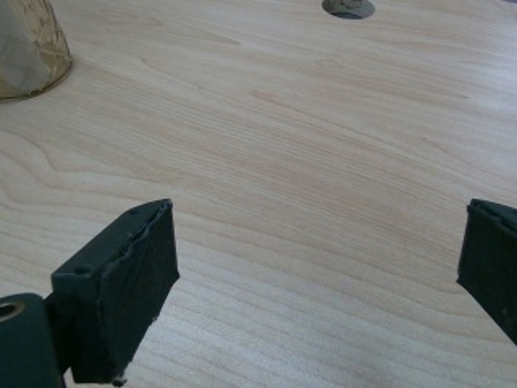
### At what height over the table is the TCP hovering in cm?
I'd estimate 5.8 cm.

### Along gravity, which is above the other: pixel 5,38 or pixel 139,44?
It's pixel 5,38.

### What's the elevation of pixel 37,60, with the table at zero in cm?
Its height is 2.1 cm.

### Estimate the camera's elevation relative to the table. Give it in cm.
It's 15.1 cm up.

